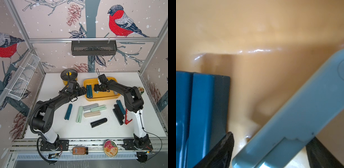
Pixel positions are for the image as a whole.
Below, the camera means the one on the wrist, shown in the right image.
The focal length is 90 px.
Should the TCP slide left or right to align with the slim mint-green plastic plier at column 324, row 94?
right

How far is the slim mint-green plastic plier at column 324, row 94 displaced vertically from the end effector's aim, in the end effector frame?
48 mm up

